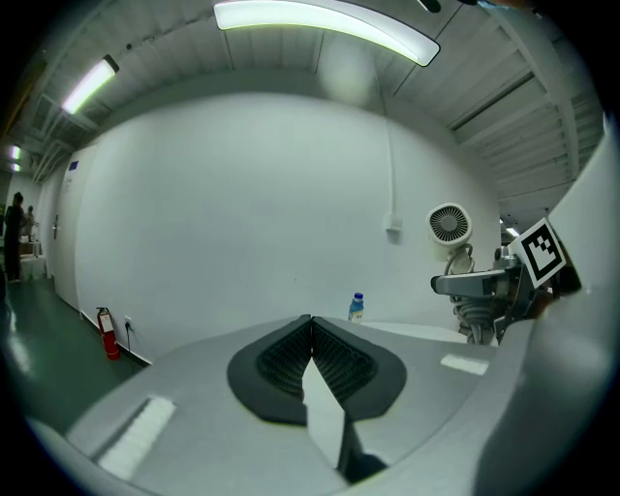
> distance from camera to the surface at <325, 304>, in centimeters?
About 76.8 cm from the camera.
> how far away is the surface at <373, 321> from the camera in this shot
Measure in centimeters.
Looks like 79.9 cm.
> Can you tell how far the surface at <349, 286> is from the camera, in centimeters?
Somewhere near 78.7 cm.
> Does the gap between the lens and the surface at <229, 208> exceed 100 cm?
No.
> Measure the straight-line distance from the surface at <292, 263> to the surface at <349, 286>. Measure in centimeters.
My estimate is 34.3 cm.
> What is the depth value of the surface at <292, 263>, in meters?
The surface at <292, 263> sits about 0.754 m away.
